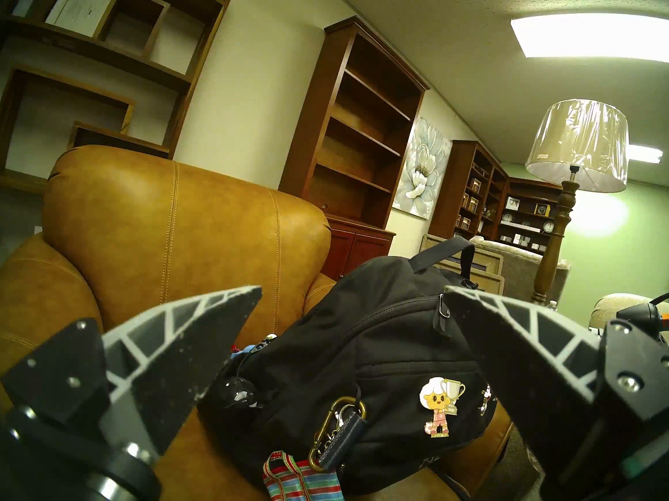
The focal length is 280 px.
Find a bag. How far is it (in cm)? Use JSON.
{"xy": [381, 337], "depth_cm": 26.1}
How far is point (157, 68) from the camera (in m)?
1.11
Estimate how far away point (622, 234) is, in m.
3.35
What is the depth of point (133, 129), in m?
1.31
